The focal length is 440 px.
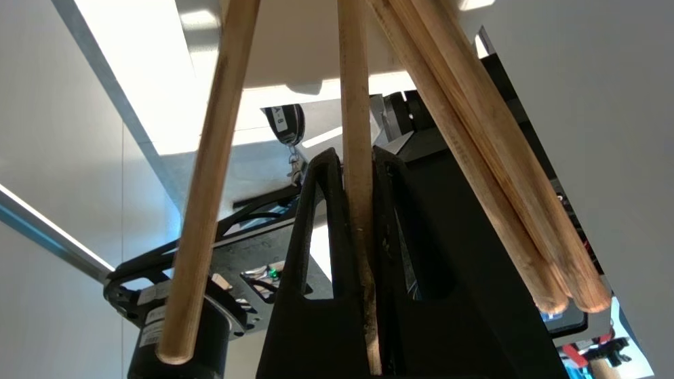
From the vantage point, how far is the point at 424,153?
0.347 metres

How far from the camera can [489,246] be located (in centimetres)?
29.1

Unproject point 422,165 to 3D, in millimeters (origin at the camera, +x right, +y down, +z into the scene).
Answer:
(65, -19, 346)

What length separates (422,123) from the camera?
38.0 cm

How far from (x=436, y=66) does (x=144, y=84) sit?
3.049 feet

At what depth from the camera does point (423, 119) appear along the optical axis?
38.5 centimetres

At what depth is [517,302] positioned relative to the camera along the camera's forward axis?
26.1cm

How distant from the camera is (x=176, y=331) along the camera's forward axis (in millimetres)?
95

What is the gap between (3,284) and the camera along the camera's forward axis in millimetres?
435

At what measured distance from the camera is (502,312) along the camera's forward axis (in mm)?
261

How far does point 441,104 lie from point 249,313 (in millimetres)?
391

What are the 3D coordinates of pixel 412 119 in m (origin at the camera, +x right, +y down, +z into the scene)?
(0.066, -0.062, 0.392)

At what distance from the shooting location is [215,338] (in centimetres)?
41.6

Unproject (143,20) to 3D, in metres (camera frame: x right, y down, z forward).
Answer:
(-0.354, -0.308, 0.784)
